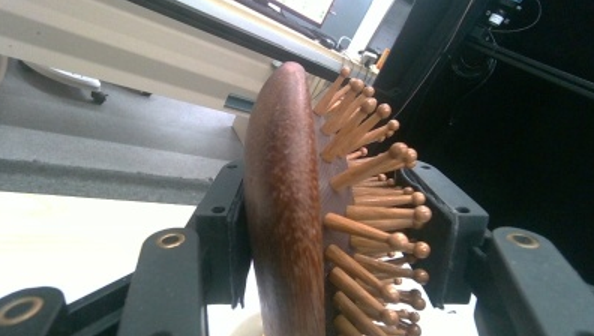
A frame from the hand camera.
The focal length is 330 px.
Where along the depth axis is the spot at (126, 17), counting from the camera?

1.05 m

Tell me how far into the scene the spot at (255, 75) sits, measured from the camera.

1.36 m

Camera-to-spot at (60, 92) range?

1.51 m

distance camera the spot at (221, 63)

1.27 m

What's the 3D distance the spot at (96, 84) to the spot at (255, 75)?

0.82 m

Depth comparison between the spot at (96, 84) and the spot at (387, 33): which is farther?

the spot at (387, 33)

